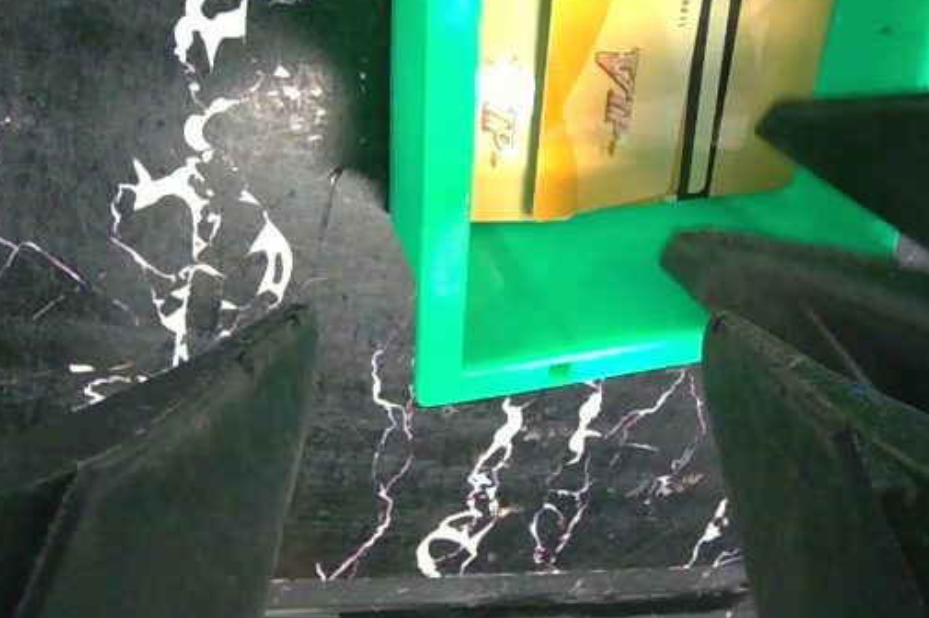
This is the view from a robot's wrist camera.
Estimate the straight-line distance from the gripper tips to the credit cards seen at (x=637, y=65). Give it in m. Close to 0.109 metres.
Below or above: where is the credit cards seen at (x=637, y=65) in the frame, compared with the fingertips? In the frame, the credit cards seen at (x=637, y=65) is above the fingertips.
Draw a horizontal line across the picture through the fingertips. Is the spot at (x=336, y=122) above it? Yes.
